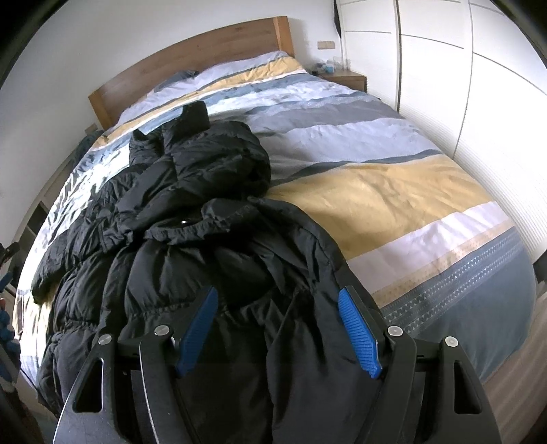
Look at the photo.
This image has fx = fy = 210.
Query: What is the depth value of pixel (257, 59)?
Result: I'd say 1.186 metres.
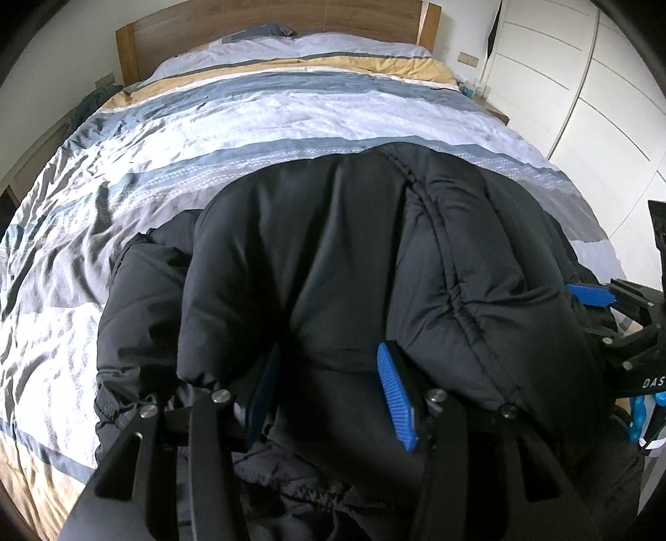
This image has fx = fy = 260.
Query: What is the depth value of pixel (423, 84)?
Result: I'd say 0.829 metres.
